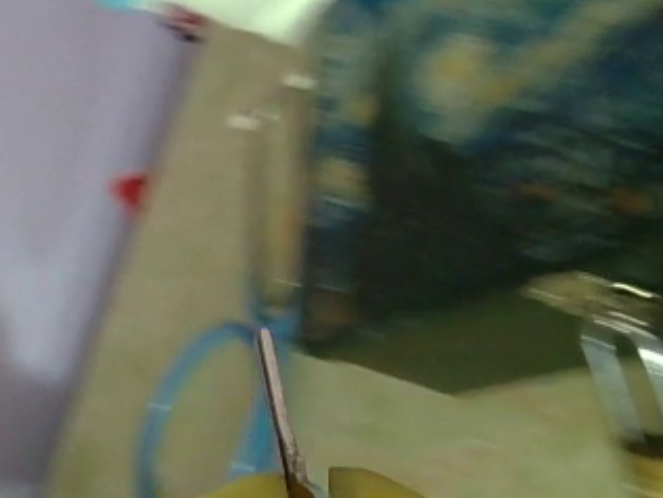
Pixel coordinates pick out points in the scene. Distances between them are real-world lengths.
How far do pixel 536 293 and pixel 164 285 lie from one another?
421 millimetres

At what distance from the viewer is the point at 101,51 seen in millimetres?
746

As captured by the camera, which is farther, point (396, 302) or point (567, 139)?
point (396, 302)

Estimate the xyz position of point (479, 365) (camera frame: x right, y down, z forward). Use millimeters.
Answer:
(55, 43, 310)

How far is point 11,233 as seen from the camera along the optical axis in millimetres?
708

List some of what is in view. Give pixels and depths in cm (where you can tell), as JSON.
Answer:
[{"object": "thin key", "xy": [281, 417]}, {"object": "blue stethoscope tube", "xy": [178, 417], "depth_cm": 53.5}]

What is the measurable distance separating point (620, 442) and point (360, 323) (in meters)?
0.092

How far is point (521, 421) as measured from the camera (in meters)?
0.329

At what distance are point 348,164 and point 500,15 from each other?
8.3 cm

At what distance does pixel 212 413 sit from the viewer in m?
0.505

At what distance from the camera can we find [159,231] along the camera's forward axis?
0.656 m

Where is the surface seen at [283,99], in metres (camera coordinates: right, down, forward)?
(-0.034, -0.105, 0.565)

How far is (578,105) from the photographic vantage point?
0.795 feet

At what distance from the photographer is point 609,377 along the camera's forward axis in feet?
0.912

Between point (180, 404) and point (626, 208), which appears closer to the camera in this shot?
point (626, 208)

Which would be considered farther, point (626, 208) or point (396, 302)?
point (396, 302)

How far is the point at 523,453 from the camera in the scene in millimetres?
324

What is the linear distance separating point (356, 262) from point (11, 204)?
502mm
